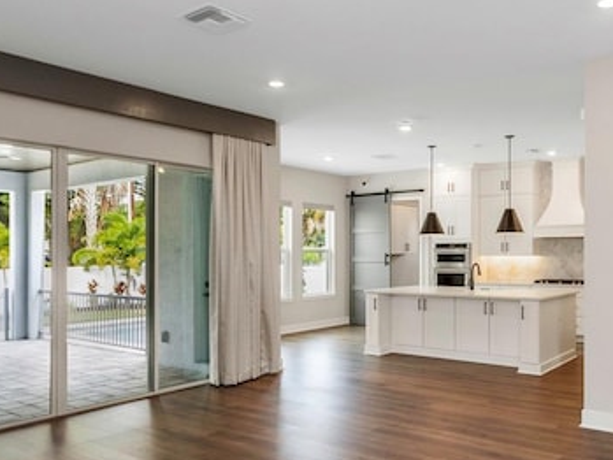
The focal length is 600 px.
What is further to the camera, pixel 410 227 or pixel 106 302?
pixel 410 227

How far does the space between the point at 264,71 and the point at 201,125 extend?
141 centimetres

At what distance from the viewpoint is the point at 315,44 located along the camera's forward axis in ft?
13.4

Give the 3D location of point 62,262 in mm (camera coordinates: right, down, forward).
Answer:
(-1936, 263, 5201)

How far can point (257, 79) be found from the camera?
5045 mm

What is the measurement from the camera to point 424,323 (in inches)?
283

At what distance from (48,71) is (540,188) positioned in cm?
675

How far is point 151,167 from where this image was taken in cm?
582

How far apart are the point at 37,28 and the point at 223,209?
2512mm

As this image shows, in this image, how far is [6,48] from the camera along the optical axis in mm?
4514

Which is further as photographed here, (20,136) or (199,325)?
(199,325)

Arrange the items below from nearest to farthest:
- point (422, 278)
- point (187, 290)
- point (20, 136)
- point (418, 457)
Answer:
point (418, 457)
point (20, 136)
point (187, 290)
point (422, 278)

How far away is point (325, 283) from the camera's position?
10396mm

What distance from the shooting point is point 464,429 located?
4.25m

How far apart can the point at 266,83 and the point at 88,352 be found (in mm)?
2722

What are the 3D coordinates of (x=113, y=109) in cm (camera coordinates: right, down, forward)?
(-158, -101, 529)

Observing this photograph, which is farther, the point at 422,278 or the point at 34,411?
the point at 422,278

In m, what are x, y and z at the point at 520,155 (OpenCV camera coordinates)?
(3.10, -1.08, 8.26)

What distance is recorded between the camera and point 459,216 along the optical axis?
9352 millimetres

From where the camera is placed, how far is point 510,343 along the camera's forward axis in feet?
20.9

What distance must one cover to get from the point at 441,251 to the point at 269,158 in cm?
405

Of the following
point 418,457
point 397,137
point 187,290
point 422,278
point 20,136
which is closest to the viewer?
point 418,457

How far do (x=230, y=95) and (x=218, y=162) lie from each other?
2.51ft
